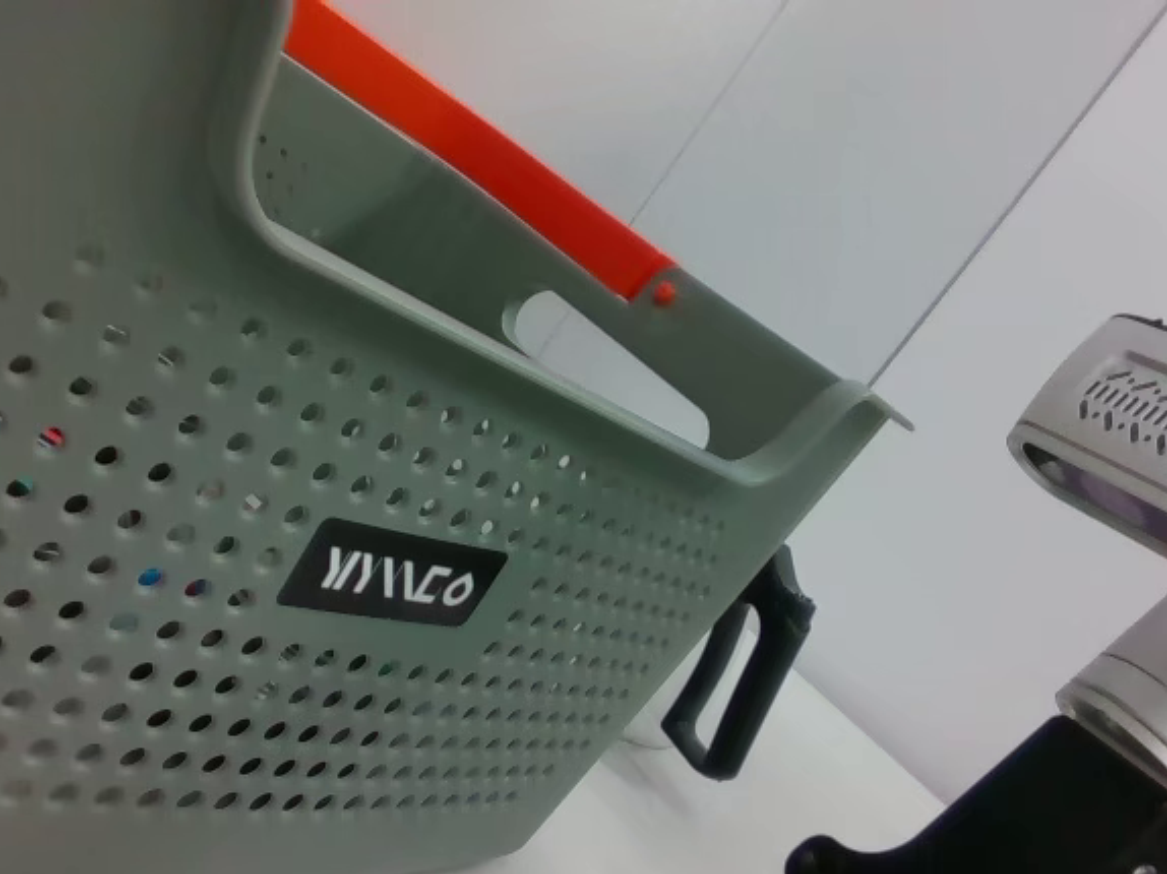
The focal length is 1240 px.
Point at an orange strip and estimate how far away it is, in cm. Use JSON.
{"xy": [324, 41], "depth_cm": 45.9}
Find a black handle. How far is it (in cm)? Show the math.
Pixel: (785, 610)
Edges: (691, 763), (794, 574)
Size in the image = sqrt((794 - 691)**2 + (763 - 574)**2) = 215 px
Real size ~ 9.6 cm
Depth = focal length * real size / size in the image = 1240 * 9.6 / 215 = 55.4 cm
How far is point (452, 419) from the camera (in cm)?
24.3
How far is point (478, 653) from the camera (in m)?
0.301
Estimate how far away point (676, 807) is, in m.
0.554
